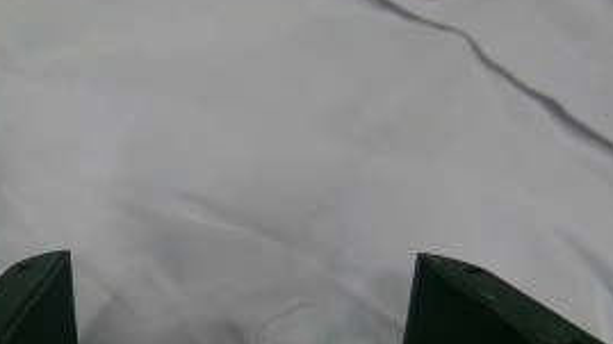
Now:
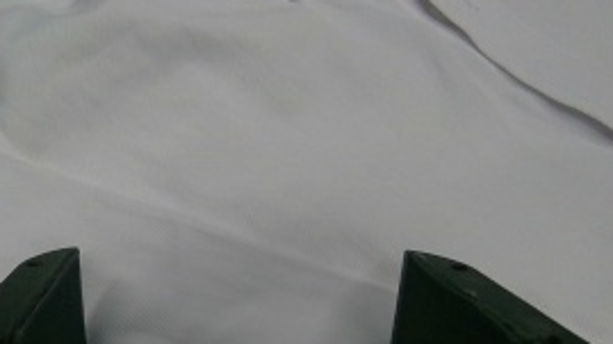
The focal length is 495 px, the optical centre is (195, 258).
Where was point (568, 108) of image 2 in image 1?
[439, 34]
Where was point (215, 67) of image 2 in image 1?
[111, 14]
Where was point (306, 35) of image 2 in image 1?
out of view
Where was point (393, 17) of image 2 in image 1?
out of view
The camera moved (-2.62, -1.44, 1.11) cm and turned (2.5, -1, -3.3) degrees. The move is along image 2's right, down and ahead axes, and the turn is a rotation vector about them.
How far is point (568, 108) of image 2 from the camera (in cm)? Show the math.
Same point in image 1: (439, 34)
Lens distortion: small
With the camera's turn undone = (439, 34) rotated by (-2.5, 1, 3.3) degrees = (457, 72)
Disparity in x = 457 - 568 = -111 px
Pixels from centre = 457 - 195 = 262 px
Depth = (focal length * move right - pixels from centre * move ahead) / disparity = (495 * (-2.62) - 262 * 1.11) / (-111) = (-1296.9 - 290.82) / (-111) = -1587.72 / (-111) = 14.3 cm
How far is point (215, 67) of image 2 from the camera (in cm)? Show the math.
Same point in image 1: (111, 14)
Lens distortion: small
With the camera's turn undone = (111, 14) rotated by (-2.5, 1, 3.3) degrees = (135, 37)
Disparity in x = 135 - 215 = -80 px
Pixels from centre = 135 - 195 = -60 px
Depth = (focal length * move right - pixels from centre * move ahead) / disparity = (495 * (-2.62) - (-60) * 1.11) / (-80) = (-1296.9 - (-66.6)) / (-80) = -1230.3 / (-80) = 15.4 cm
